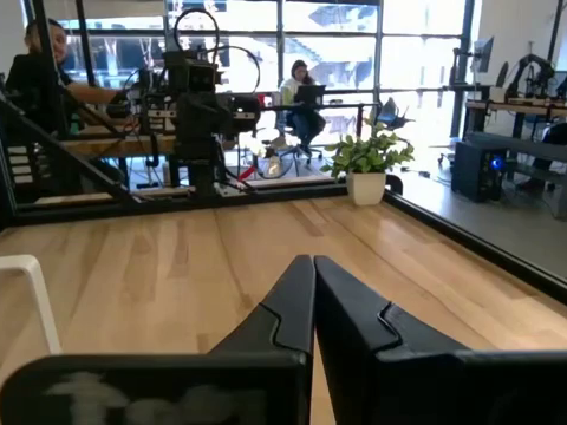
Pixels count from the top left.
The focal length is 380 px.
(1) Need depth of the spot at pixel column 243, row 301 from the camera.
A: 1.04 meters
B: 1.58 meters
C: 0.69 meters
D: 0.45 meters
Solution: D: 0.45 meters
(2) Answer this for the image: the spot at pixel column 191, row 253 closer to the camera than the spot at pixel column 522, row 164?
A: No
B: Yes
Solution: B: Yes
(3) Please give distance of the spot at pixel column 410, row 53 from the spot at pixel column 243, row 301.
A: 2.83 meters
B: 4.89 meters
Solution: B: 4.89 meters
